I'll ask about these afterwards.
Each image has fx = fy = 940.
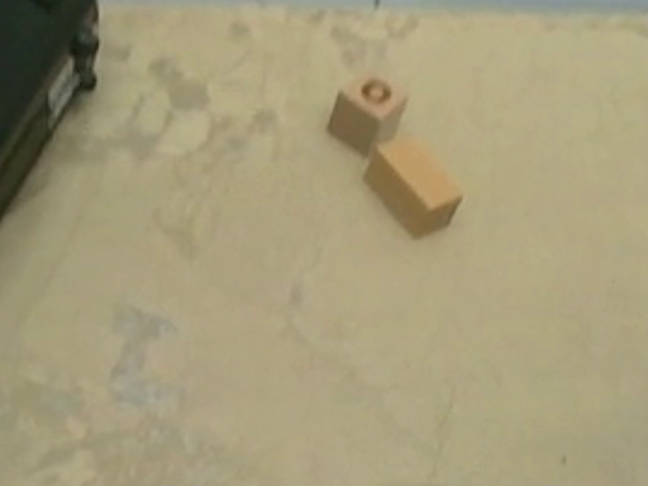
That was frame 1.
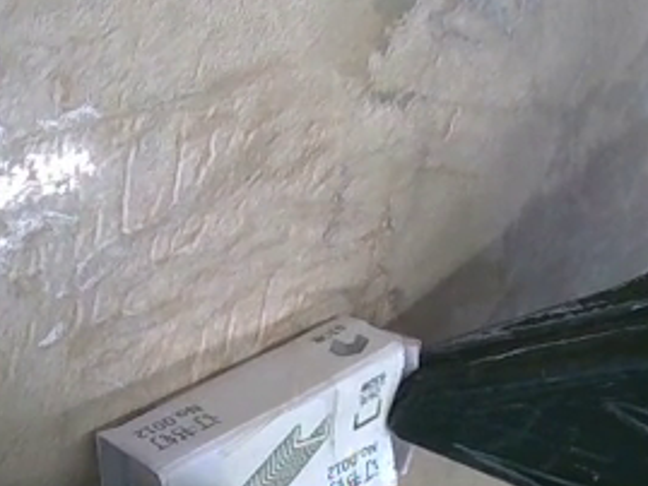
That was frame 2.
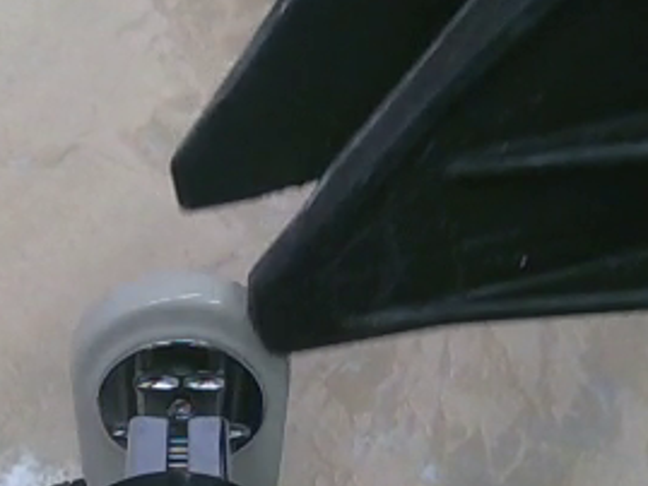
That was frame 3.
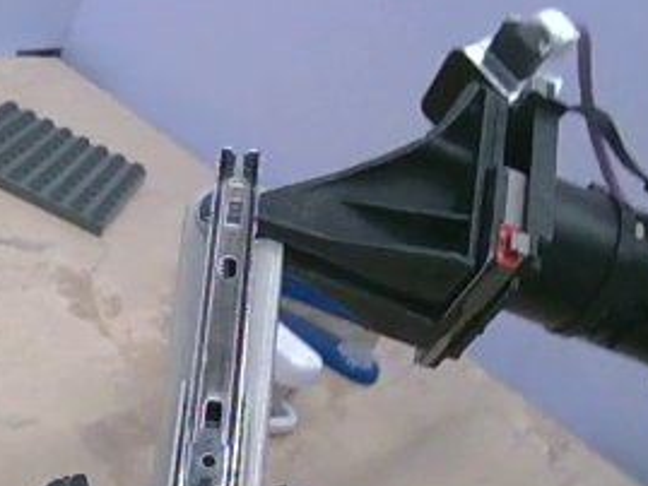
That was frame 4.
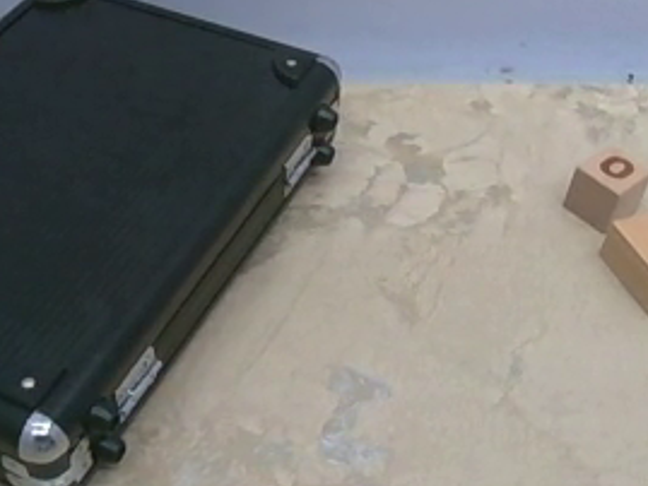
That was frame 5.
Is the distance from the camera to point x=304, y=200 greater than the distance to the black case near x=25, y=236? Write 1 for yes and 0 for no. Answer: 1
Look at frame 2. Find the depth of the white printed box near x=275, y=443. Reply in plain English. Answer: The white printed box near x=275, y=443 has a depth from the camera of 14.7 centimeters.
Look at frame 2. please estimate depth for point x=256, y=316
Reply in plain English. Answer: The camera is separated from point x=256, y=316 by 15.8 centimeters.
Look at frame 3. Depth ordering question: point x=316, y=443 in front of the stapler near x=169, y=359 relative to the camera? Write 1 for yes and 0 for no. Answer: 0
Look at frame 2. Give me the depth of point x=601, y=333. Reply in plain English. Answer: Along the camera's viewing axis, point x=601, y=333 is 16.4 centimeters out.
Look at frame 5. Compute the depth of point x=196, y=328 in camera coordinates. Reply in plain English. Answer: Point x=196, y=328 is at a depth of 48.4 centimeters.
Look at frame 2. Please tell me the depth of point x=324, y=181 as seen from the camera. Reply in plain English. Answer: Measured from the camera, point x=324, y=181 is 16.1 centimeters away.
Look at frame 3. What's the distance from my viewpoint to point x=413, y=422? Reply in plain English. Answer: Seen from the camera, point x=413, y=422 lies at a depth of 34.5 centimeters.
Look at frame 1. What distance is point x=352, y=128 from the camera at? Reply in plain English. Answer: The picture puts point x=352, y=128 at a depth of 55.1 centimeters.
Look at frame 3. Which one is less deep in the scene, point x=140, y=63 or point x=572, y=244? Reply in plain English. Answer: Weighing point x=140, y=63 against point x=572, y=244 for camera distance, the nearer is point x=572, y=244.
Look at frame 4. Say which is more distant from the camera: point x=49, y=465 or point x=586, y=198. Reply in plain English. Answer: Of point x=49, y=465 and point x=586, y=198, the camera is farther from point x=49, y=465.
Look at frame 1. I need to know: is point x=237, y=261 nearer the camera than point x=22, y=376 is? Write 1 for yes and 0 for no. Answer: 0
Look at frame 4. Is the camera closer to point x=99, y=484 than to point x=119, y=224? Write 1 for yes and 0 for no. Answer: 1
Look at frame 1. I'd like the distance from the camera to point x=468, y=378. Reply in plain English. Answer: Point x=468, y=378 is at a depth of 47.1 centimeters.
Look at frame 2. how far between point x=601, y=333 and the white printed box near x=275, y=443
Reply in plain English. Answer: Measured point to point, point x=601, y=333 and the white printed box near x=275, y=443 are 5.9 centimeters apart.
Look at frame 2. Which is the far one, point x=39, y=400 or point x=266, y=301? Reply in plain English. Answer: When point x=39, y=400 and point x=266, y=301 are compared by camera distance, the farther is point x=266, y=301.
